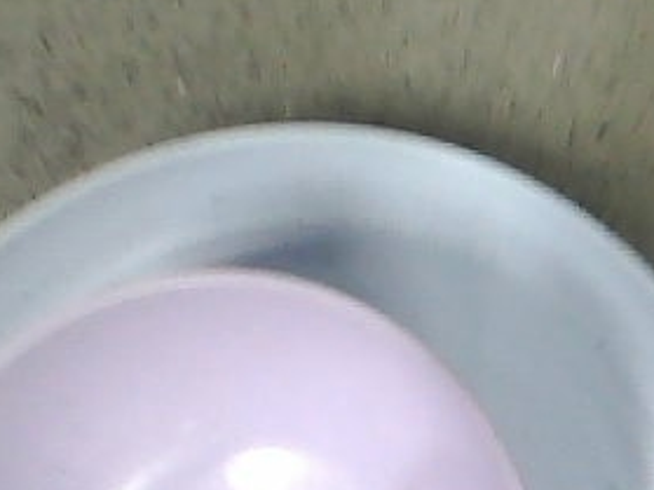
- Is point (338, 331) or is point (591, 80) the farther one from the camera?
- I'd go with point (591, 80).
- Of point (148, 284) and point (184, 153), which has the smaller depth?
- Point (148, 284) is closer.
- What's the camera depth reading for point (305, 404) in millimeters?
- 271 mm from the camera.
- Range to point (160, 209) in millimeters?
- Its depth is about 296 mm.
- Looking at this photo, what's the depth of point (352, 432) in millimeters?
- About 273 mm from the camera.
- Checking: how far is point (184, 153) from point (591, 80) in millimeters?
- They're about 108 mm apart.
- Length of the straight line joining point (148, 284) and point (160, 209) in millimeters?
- About 54 mm.
